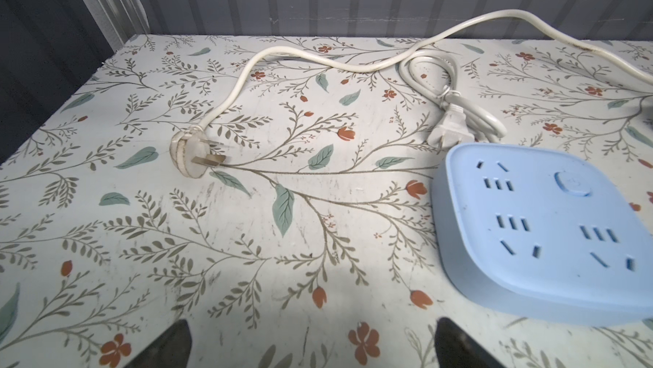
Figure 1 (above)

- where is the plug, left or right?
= right
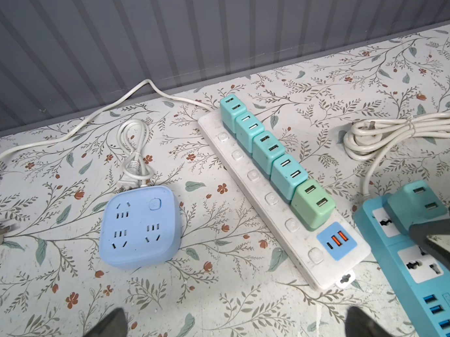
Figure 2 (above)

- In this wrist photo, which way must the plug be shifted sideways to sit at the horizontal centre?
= left
